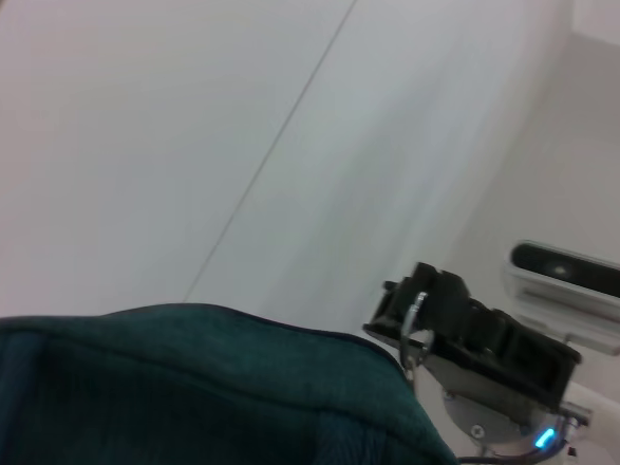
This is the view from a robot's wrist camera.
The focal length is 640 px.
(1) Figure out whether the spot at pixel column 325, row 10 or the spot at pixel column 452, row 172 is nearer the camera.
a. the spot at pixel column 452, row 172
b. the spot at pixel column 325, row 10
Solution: b. the spot at pixel column 325, row 10
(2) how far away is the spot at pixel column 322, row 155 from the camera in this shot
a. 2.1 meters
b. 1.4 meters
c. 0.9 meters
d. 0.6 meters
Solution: c. 0.9 meters
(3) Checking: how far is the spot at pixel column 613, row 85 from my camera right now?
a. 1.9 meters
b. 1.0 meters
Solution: a. 1.9 meters
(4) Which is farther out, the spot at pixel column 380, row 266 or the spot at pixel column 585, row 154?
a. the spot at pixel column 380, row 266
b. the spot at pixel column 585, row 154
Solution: b. the spot at pixel column 585, row 154
